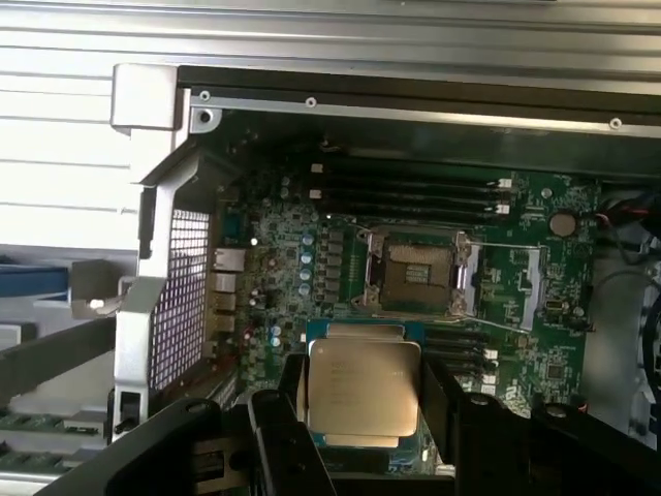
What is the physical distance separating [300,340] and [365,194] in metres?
0.14

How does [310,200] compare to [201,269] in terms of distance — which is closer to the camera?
[201,269]

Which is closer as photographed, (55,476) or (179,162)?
(179,162)

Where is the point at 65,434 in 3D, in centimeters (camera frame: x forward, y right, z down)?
(34.8, -22.9, 15.7)

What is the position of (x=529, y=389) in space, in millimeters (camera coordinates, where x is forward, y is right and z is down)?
(341, 169, 115)

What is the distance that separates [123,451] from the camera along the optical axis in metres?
0.08

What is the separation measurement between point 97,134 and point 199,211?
0.548ft

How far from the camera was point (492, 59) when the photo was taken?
1.143ft

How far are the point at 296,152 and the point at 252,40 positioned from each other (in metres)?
0.12

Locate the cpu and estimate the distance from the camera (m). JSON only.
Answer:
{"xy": [360, 386], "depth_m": 0.139}

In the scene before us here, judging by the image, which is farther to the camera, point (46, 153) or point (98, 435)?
point (46, 153)

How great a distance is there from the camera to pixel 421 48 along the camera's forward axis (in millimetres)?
352

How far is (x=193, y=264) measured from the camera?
0.28 metres

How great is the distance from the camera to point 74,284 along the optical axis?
335mm

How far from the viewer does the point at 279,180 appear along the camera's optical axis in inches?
13.59

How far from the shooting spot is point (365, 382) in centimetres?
13.9

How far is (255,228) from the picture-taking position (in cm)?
34.8

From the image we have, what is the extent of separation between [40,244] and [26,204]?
0.04 m
